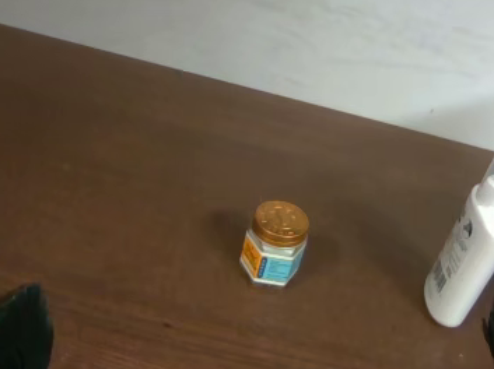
Q: Would shifting the white bottle located at (486, 229) to the right be the way to align it with the stationary gripper?
1: No
2: Yes
A: 1
Q: Is the gripper's fingertip position past the small gold-lidded jar located at (274, 243) after moving 0.093 m forward?
1: No
2: Yes
A: 1
Q: which direction does the small gold-lidded jar located at (274, 243) need to be dragged to reach the white bottle located at (486, 229), right or left?
1: right
2: left
A: 1
